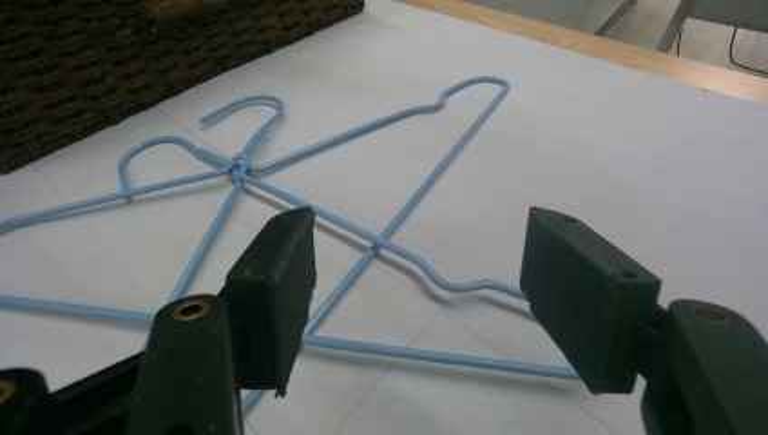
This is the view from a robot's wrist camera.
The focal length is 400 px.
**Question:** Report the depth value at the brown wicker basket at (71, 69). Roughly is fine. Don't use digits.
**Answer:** twenty-seven centimetres

